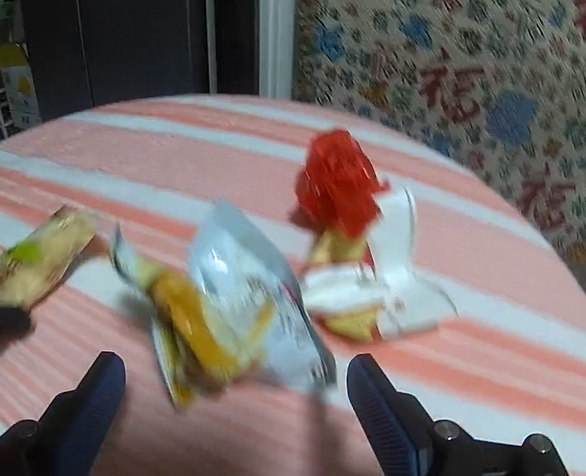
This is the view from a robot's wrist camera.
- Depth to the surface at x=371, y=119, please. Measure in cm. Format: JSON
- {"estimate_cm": 63.0}
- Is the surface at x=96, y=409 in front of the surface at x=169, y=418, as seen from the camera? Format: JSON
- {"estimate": true}
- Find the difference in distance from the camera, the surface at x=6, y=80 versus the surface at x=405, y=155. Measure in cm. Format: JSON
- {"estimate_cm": 76.3}
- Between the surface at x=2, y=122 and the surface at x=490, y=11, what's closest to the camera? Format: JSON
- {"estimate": "surface at x=490, y=11"}
